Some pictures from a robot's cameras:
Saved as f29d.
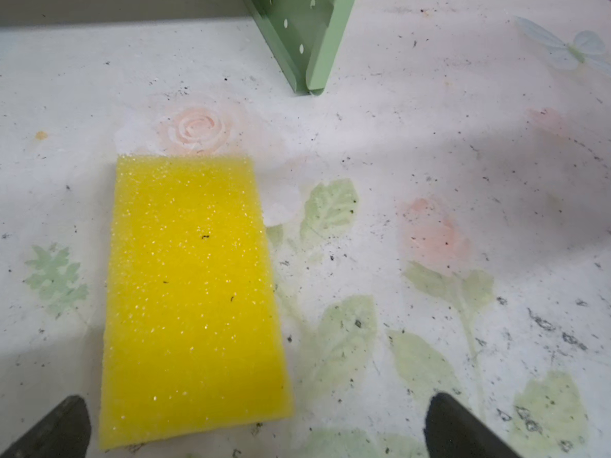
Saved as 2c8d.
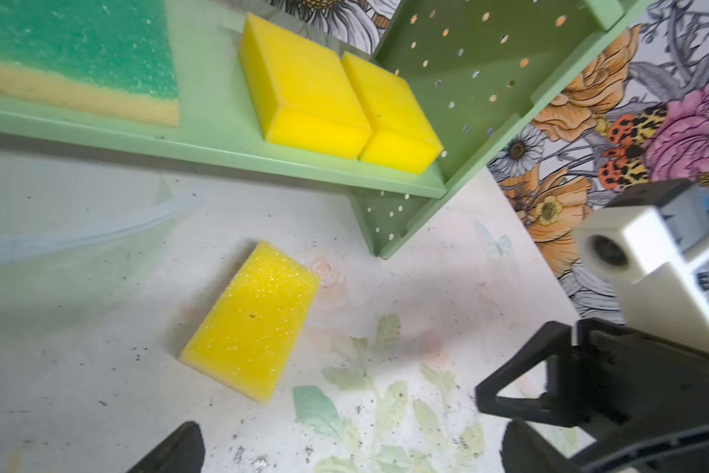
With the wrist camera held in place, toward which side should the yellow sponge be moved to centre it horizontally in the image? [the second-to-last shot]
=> right
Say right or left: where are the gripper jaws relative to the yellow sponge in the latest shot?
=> right
